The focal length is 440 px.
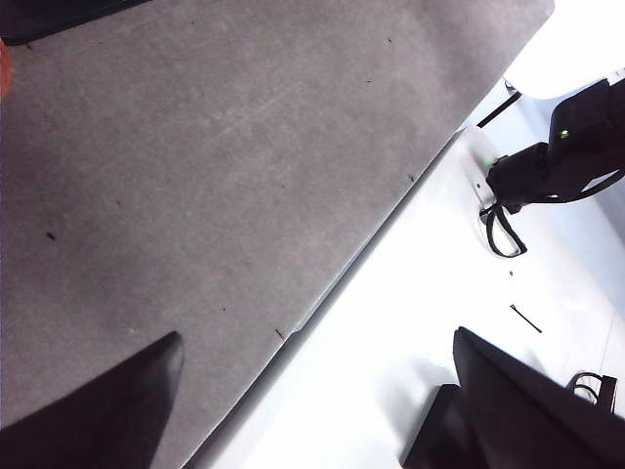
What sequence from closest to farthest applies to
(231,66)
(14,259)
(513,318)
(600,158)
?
(14,259), (231,66), (600,158), (513,318)

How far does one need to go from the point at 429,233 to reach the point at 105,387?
15.14 inches

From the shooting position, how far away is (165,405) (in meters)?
0.108

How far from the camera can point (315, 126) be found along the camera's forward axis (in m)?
0.393

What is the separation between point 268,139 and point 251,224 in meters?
0.076

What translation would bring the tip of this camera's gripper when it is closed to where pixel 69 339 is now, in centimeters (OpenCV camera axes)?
(-14.0, 2.9, 12.5)

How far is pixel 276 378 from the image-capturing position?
312 millimetres

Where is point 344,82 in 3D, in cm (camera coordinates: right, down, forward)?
(2.3, -14.7, 42.9)

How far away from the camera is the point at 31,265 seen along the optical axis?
0.810 feet

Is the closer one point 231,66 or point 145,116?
point 145,116

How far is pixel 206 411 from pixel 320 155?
22.2cm

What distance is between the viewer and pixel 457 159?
500 mm

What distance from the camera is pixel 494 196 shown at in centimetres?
51.9

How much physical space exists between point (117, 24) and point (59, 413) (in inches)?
12.13

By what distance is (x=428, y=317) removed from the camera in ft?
1.345

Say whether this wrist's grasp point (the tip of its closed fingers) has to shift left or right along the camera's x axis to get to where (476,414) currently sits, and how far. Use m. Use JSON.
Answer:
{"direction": "right", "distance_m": 0.036}

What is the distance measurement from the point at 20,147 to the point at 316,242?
208 millimetres

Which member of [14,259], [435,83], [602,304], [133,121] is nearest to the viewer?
[14,259]

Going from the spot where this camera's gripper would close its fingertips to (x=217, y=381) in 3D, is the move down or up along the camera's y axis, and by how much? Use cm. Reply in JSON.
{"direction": "down", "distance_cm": 6.5}

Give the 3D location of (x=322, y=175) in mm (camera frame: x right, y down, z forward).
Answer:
(2, -52, 383)

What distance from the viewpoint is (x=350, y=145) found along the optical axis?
411mm

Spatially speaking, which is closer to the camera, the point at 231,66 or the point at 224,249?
the point at 224,249

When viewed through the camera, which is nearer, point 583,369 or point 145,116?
point 145,116

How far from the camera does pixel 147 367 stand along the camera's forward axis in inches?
3.90

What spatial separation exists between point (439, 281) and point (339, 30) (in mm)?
268

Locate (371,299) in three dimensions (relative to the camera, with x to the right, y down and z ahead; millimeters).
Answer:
(44, 55, 378)

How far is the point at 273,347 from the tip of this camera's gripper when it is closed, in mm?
202
